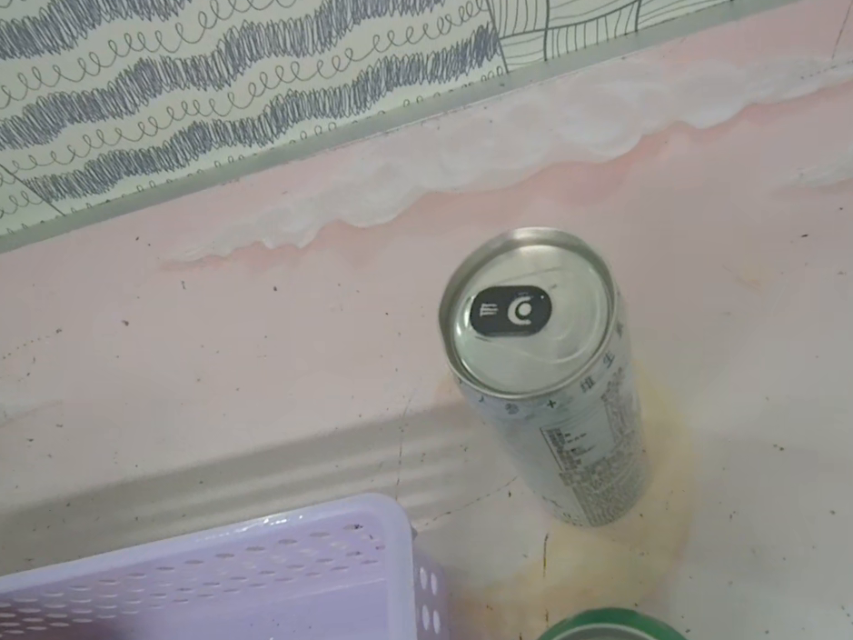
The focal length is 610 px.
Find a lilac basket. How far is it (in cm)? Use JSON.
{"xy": [302, 599], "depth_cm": 31.0}
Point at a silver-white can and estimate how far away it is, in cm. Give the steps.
Position in the image: (532, 315)
Opposite edges: (469, 401), (630, 358)
Size in the image = sqrt((630 - 469)^2 + (401 - 358)^2) = 167 px
Actual size: about 4.8 cm
Depth = focal length * actual size / size in the image = 610 * 4.8 / 167 = 17.5 cm
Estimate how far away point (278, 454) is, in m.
0.358
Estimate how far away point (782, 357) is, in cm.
30.3
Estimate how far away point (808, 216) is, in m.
0.332
